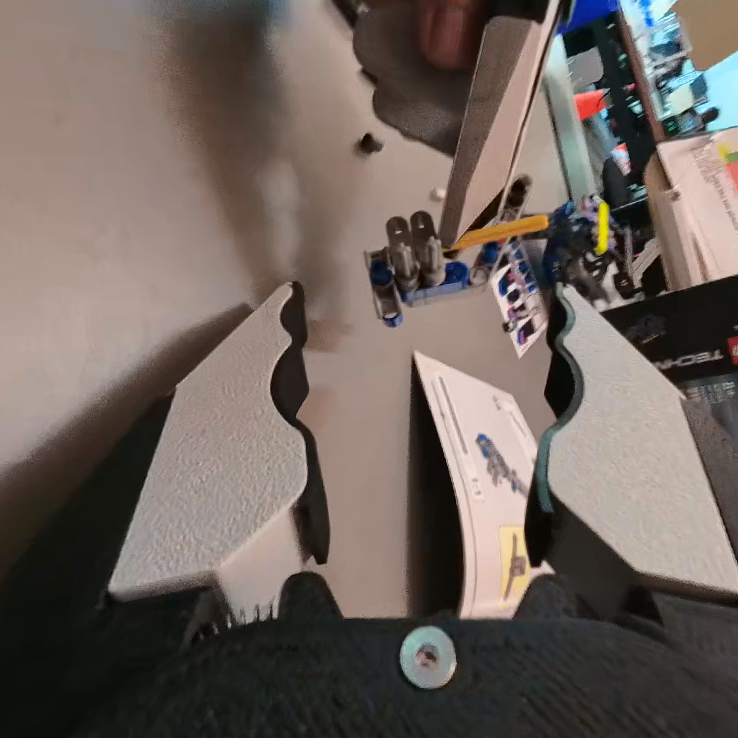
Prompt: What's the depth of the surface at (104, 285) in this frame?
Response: 0.129 m.

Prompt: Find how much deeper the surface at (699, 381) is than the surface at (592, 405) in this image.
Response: 0.238 m.

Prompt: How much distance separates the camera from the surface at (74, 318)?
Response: 0.123 m.

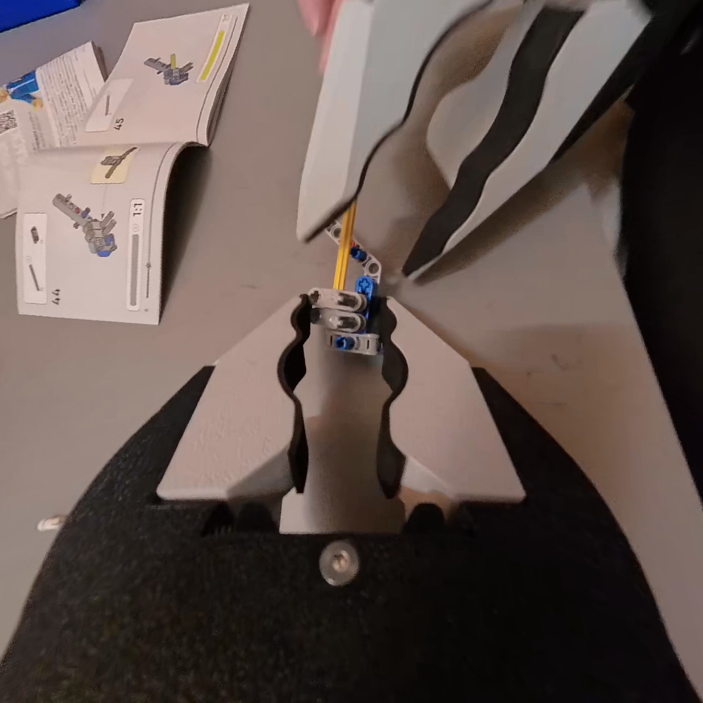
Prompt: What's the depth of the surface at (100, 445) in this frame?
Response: 0.170 m.

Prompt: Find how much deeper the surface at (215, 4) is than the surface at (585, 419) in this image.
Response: 0.109 m.

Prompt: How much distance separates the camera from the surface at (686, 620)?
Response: 0.119 m.

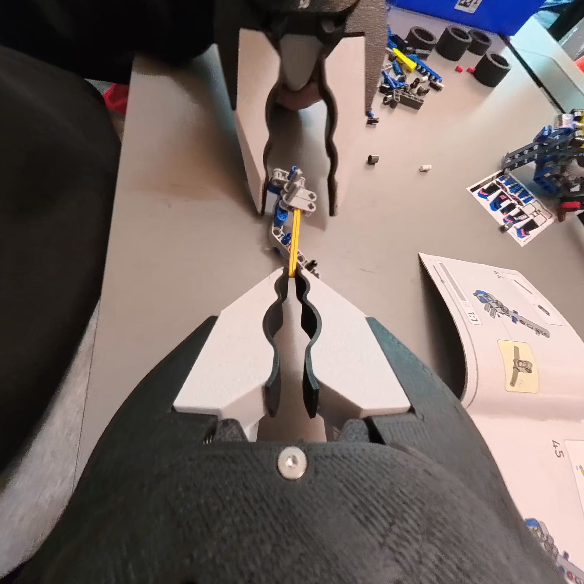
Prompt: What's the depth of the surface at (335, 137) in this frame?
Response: 0.163 m.

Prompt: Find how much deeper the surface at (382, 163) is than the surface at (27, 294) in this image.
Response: 0.107 m.

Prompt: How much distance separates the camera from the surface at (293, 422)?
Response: 0.140 m.

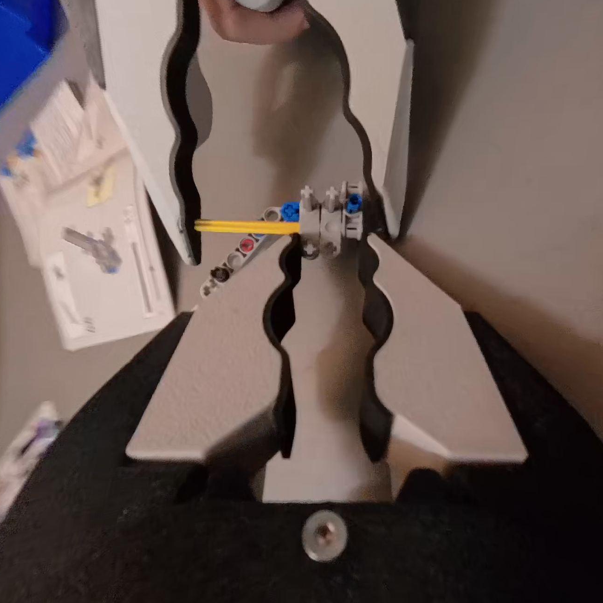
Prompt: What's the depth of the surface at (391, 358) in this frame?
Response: 0.082 m.

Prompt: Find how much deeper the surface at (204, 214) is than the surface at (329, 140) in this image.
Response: 0.040 m.

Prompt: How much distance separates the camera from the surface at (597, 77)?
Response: 0.114 m.

